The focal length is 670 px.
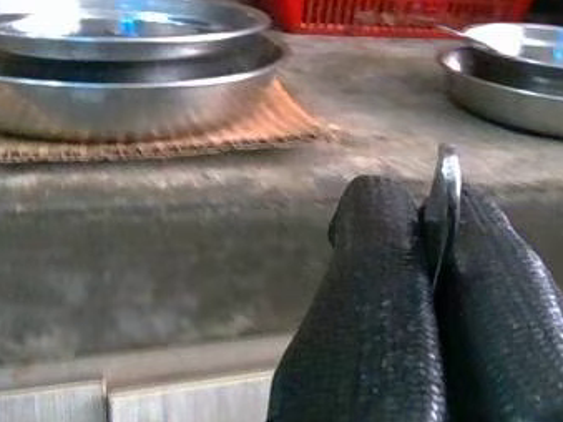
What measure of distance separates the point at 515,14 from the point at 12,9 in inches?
19.37

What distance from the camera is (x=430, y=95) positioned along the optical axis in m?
0.46

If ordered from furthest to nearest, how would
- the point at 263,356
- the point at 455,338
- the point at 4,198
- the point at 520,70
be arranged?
the point at 520,70 → the point at 263,356 → the point at 4,198 → the point at 455,338

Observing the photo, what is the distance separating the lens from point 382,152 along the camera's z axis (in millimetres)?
350

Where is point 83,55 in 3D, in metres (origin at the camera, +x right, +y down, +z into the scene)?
(-0.080, -0.064, 0.281)

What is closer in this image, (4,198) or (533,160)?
(4,198)

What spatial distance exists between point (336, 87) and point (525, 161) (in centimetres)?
15.2

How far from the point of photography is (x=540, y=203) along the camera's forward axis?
1.090ft

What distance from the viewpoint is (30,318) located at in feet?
0.97

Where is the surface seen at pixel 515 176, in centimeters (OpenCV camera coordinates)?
(12.0, -1.7, 33.5)

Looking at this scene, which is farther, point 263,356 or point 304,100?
point 304,100

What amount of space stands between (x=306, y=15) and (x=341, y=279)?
57.4cm

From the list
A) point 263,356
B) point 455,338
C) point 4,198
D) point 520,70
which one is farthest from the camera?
point 520,70

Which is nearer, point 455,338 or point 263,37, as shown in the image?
point 455,338

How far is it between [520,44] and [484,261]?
463mm

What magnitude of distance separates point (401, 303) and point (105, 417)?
291 millimetres

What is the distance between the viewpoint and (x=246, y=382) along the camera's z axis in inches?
13.24

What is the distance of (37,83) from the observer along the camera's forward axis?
10.96 inches

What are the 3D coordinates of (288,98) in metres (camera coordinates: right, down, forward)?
(0.005, -0.065, 0.388)

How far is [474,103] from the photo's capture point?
1.364ft

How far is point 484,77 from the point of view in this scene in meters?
0.42

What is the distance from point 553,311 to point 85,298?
0.844ft

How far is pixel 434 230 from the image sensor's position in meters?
0.08
